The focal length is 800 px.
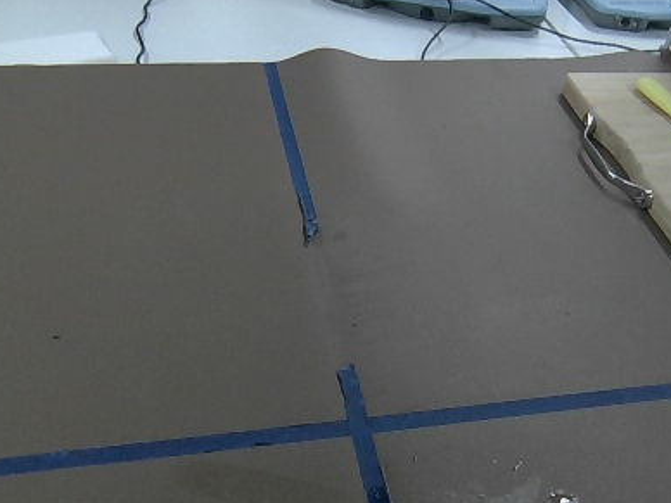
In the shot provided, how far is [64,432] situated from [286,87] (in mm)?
366

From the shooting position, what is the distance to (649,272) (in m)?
0.487

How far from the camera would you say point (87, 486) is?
1.142 ft

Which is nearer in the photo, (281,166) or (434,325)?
(434,325)

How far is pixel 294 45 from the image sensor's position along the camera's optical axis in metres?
0.975

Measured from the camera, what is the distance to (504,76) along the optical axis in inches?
27.37

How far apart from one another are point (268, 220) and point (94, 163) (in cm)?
13.2

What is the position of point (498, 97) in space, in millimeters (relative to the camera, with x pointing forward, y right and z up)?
(663, 134, 126)

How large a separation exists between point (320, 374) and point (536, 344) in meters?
0.121

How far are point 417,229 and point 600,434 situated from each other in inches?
7.28

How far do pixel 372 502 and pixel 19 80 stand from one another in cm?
45.9

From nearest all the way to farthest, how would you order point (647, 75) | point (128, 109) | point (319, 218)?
1. point (319, 218)
2. point (128, 109)
3. point (647, 75)

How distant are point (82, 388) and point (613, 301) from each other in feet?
0.970

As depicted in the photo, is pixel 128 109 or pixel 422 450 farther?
pixel 128 109

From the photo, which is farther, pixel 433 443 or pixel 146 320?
pixel 146 320

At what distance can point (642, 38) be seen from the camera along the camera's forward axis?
3.436 ft

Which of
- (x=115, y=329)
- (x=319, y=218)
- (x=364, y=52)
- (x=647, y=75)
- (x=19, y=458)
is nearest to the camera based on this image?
(x=19, y=458)

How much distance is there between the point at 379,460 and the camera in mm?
364

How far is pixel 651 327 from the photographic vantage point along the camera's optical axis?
44.5 cm

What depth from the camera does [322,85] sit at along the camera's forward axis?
659 mm

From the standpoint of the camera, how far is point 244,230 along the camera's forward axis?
0.502 m

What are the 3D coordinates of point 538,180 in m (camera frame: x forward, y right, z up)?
(0.565, 0.143, 0.050)

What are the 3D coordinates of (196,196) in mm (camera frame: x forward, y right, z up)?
(531, -89, 35)
